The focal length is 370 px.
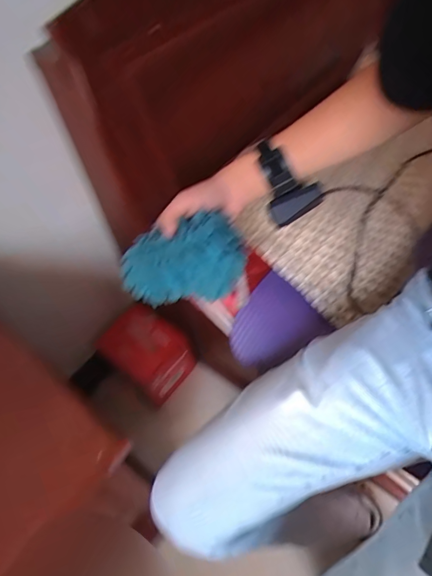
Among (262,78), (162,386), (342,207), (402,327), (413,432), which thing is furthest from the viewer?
(262,78)

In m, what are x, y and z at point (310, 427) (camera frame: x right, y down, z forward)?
(0.108, 0.160, 0.425)

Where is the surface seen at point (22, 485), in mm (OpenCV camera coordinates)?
(-265, 272, 510)

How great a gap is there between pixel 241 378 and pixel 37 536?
0.574 meters

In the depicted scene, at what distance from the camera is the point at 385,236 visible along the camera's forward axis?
0.608m

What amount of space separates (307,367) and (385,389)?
0.291ft

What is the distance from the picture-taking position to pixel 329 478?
434mm

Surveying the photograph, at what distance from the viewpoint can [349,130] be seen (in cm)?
41.7

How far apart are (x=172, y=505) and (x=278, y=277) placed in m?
0.382

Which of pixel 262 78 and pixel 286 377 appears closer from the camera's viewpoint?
pixel 286 377

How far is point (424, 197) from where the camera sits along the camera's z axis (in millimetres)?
621

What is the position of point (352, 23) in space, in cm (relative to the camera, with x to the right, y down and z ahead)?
(36.6, -70.8, 99.6)

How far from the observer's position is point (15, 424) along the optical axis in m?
0.492

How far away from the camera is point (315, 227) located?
23.34 inches

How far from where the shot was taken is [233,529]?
0.439 m

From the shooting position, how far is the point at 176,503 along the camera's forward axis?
0.436m

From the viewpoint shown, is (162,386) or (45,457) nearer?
(45,457)

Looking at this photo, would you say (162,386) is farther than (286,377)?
Yes

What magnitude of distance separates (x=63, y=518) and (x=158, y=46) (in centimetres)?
70.6

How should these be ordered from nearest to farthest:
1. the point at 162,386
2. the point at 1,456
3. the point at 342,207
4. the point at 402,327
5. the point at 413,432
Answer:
the point at 413,432 → the point at 402,327 → the point at 1,456 → the point at 342,207 → the point at 162,386

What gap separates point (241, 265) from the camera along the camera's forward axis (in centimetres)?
44.8

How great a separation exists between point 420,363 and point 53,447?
484 millimetres

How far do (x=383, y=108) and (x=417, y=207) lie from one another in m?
0.273
